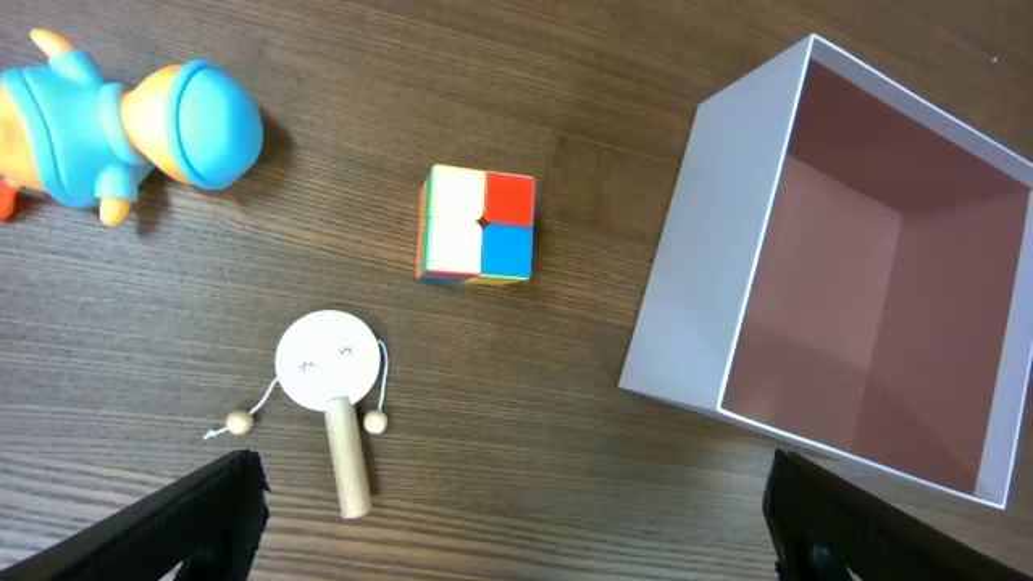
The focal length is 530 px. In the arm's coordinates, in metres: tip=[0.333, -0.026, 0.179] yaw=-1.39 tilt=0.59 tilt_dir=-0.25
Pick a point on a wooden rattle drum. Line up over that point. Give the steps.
Wooden rattle drum: at (328, 352)
Where the gripper would land: (415, 379)
Error right in the picture ≈ -0.044 m
Error up in the picture ≈ 0.014 m
Picture right, in the arm's axes = (cos(yaw), sin(yaw)) = (cos(-1.39), sin(-1.39)) = (0.180, -0.984)
Picture up, in the arm's axes = (-sin(yaw), cos(yaw)) = (0.984, 0.180)
Move = error right × picture right + error up × picture up = -0.044 × (0.180, -0.984) + 0.014 × (0.984, 0.180) = (0.006, 0.046) m
New position = tip + move = (0.333, -0.026) + (0.006, 0.046) = (0.339, 0.020) m
Length of the move = √(0.006² + 0.046²) = 0.046 m
Already lined up (within 0.02 m)? 0.046 ≥ 0.02, so no
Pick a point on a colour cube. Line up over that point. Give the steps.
Colour cube: at (475, 202)
Where the gripper would land: (415, 379)
Error right in the picture ≈ 0.021 m
Error up in the picture ≈ 0.086 m
Picture right, in the arm's axes = (cos(yaw), sin(yaw)) = (cos(-1.39), sin(-1.39)) = (0.180, -0.984)
Picture up, in the arm's axes = (-sin(yaw), cos(yaw)) = (0.984, 0.180)
Move = error right × picture right + error up × picture up = 0.021 × (0.180, -0.984) + 0.086 × (0.984, 0.180) = (0.088, -0.005) m
New position = tip + move = (0.333, -0.026) + (0.088, -0.005) = (0.421, -0.031) m
Length of the move = √(0.088² + (-0.005)²) = 0.088 m
Already lined up (within 0.02 m)? 0.088 ≥ 0.02, so no
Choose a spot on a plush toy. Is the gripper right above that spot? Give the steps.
Plush toy: at (91, 131)
Where the gripper would land: (415, 379)
Error right in the picture ≈ -0.139 m
Error up in the picture ≈ 0.106 m
Picture right, in the arm's axes = (cos(yaw), sin(yaw)) = (cos(-1.39), sin(-1.39)) = (0.180, -0.984)
Picture up, in the arm's axes = (-sin(yaw), cos(yaw)) = (0.984, 0.180)
Move = error right × picture right + error up × picture up = -0.139 × (0.180, -0.984) + 0.106 × (0.984, 0.180) = (0.079, 0.156) m
New position = tip + move = (0.333, -0.026) + (0.079, 0.156) = (0.412, 0.130) m
Length of the move = √(0.079² + 0.156²) = 0.175 m
Lined up (within 0.02 m)? 0.175 ≥ 0.02, so no
